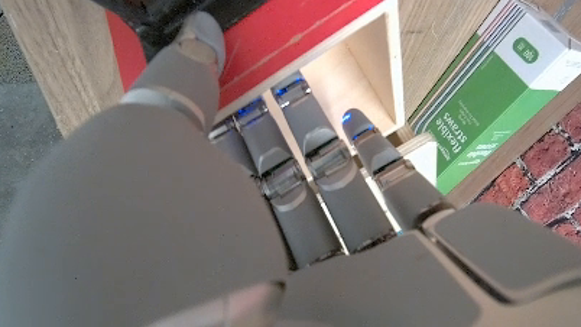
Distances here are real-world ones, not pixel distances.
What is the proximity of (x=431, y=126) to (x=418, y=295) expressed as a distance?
1.137 feet

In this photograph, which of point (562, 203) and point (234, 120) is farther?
point (562, 203)

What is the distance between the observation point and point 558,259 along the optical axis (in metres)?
0.057

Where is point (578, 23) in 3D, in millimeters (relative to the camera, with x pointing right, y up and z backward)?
(331, 146, -362)

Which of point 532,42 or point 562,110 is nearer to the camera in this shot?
point 532,42

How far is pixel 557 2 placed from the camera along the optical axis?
1.055 ft

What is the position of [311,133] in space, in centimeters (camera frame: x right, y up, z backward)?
(0.9, 1.1, -13.5)

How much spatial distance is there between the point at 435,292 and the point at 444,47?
31.1cm

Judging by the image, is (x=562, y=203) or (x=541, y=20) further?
(x=562, y=203)

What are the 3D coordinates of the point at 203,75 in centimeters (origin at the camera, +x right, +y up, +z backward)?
(-2.6, 2.4, -9.8)

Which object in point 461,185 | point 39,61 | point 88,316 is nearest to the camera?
point 88,316

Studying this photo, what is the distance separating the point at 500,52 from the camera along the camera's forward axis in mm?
295

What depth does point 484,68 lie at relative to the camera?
12.18 inches

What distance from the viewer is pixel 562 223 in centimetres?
59.7

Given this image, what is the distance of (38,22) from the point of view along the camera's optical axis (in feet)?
0.600

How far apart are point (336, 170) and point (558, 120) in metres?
0.663

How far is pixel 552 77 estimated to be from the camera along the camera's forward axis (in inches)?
10.76

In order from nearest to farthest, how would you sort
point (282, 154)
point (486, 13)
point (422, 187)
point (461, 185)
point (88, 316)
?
point (88, 316) < point (422, 187) < point (282, 154) < point (486, 13) < point (461, 185)

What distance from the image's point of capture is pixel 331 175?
0.409 feet

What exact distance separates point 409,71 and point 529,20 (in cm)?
10.3

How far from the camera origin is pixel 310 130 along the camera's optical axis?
135 mm

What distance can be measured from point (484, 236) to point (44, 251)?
7.8 centimetres

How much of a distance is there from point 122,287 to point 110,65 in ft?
0.682
